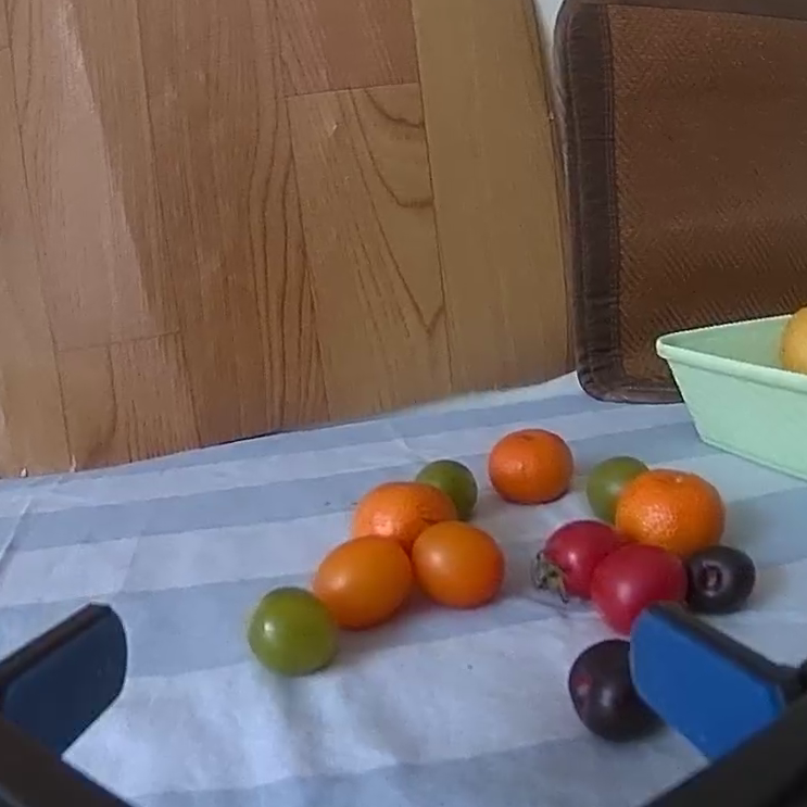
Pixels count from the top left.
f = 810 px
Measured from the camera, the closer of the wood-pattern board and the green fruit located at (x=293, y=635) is the green fruit.
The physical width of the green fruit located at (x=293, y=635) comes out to 3 centimeters.
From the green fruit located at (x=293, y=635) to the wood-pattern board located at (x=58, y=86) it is 41 centimeters.
